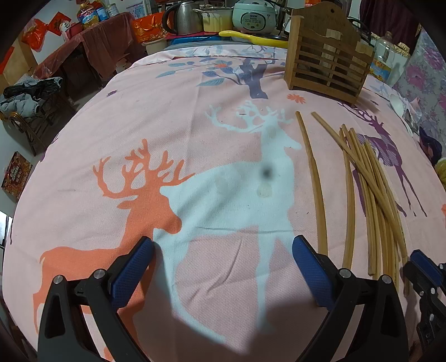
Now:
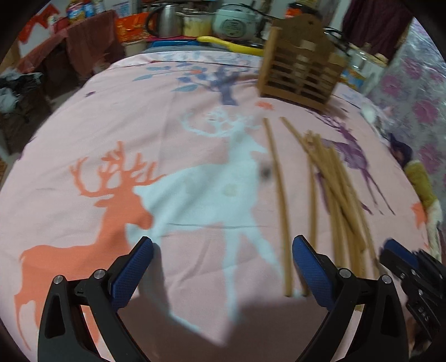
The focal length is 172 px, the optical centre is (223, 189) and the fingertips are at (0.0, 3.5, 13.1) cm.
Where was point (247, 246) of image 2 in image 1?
[282, 253]
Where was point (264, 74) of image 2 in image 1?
[292, 65]
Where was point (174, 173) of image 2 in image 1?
[203, 171]
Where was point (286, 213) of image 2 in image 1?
[323, 215]
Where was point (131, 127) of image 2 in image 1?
[154, 124]
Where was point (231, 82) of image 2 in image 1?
[258, 75]
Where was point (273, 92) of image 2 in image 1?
[303, 84]
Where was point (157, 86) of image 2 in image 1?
[181, 82]
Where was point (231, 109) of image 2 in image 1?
[261, 103]
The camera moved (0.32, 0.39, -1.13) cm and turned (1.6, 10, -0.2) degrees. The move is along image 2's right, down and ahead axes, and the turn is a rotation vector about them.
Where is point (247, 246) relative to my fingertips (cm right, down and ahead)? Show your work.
Same point in image 1: (282, 253)
Lens distortion: too large to triangulate
Depth: about 12.3 cm
Right of the camera: about 1.8 cm
Down from the camera: about 4.3 cm
From the fingertips = (right, down, depth) - fingertips = (1.8, 4.3, 12.3) - (0.0, 3.5, 13.1) = (1.8, 0.8, -0.8) cm
Would closing now pinch that exact spot? yes
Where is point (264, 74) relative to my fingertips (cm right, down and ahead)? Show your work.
Same point in image 1: (292, 65)
Lens distortion: too large to triangulate
Depth: about 23.9 cm
Right of the camera: about 6.9 cm
Down from the camera: about -19.6 cm
From the fingertips = (right, down, depth) - fingertips = (6.9, -19.6, 23.9) - (0.0, 3.5, 13.1) = (6.9, -23.1, 10.8) cm
Would closing now pinch that exact spot? no
